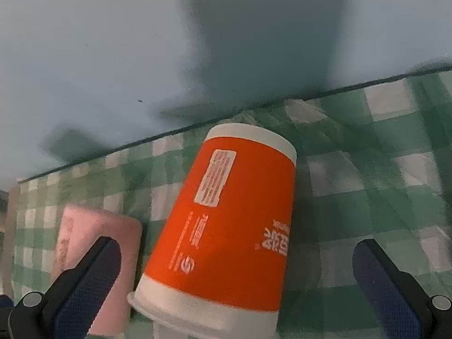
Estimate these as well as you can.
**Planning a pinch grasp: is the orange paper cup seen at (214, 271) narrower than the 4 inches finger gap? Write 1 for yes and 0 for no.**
1

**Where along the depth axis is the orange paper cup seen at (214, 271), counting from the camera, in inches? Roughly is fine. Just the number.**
4

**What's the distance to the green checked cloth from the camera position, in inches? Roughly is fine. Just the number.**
6

